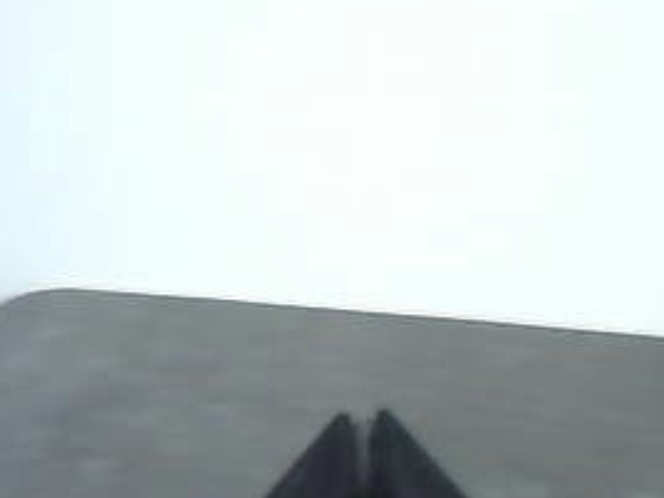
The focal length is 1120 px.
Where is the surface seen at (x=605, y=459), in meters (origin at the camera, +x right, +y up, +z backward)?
(0.162, -0.124, -0.669)

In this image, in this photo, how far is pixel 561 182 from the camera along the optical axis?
780mm

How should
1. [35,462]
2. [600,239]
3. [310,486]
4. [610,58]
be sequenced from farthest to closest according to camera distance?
[600,239] > [610,58] > [35,462] > [310,486]

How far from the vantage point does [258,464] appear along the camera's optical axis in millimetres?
653

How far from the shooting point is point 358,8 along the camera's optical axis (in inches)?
29.23

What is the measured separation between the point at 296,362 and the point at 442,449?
13.7cm

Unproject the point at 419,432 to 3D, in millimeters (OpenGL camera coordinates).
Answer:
(54, -111, -691)

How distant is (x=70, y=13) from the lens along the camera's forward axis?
2.494 ft

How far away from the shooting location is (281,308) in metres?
0.85

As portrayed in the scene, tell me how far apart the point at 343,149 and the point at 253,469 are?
24.3cm

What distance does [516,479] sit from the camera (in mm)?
646

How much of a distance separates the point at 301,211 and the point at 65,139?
0.17 m

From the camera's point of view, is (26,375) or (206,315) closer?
(26,375)

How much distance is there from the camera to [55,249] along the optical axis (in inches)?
32.86

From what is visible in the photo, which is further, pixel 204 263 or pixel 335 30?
pixel 204 263

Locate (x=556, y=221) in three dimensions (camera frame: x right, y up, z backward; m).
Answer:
(0.159, 0.019, -0.793)

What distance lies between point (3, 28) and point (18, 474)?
0.31 metres

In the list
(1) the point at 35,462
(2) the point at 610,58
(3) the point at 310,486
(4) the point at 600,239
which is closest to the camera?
(3) the point at 310,486

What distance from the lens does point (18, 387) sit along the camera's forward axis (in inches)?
28.69

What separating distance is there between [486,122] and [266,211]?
171 millimetres

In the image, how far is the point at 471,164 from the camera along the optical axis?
781 mm

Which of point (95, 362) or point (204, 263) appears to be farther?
point (204, 263)

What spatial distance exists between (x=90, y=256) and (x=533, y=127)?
0.34m
